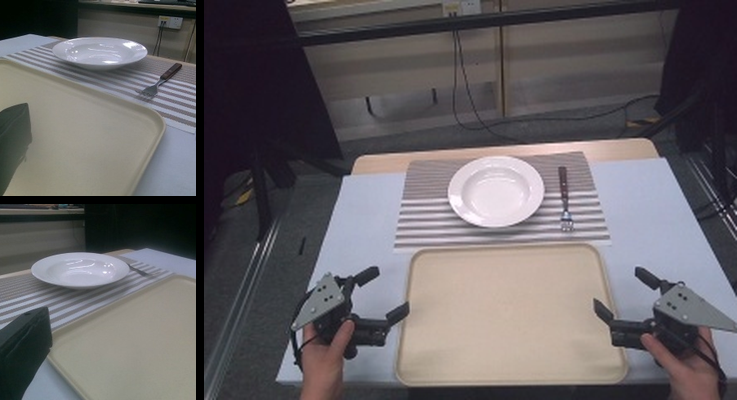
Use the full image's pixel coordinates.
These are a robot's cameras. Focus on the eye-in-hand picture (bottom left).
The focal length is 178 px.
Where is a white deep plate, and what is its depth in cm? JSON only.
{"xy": [81, 268], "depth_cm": 45.5}
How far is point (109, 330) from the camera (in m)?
0.26
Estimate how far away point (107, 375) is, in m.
0.19
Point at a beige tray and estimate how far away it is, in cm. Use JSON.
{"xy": [156, 339], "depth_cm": 25.1}
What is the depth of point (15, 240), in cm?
139.1
